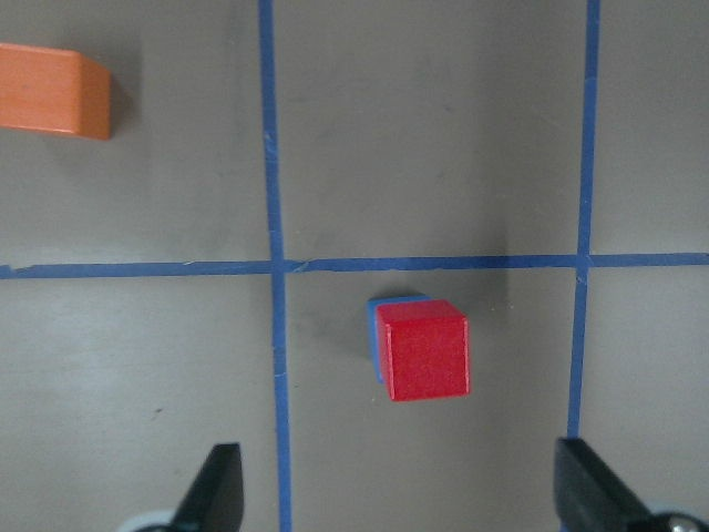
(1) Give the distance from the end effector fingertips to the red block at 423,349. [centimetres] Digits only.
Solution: 14.4
